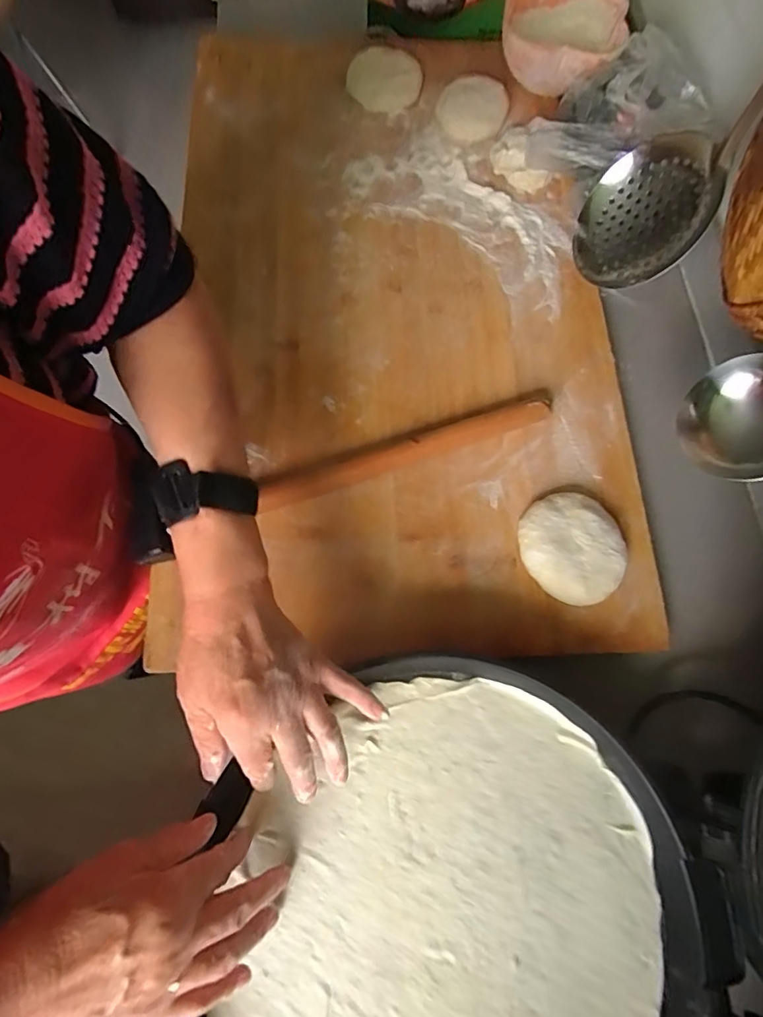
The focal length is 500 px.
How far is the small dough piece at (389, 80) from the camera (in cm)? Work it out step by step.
Edge pixels: (345, 80), (422, 80)
Physical span ≈ 9.1 cm
Span in the image = 422 − 345 = 77 px
Depth = focal length × physical span / span in the image = 500 × 9.1 / 77 = 59.1 cm
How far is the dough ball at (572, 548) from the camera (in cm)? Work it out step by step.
Edge pixels: (572, 490), (572, 606)
Physical span ≈ 10.4 cm
Span in the image = 606 − 490 = 116 px
Depth = focal length × physical span / span in the image = 500 × 10.4 / 116 = 44.8 cm
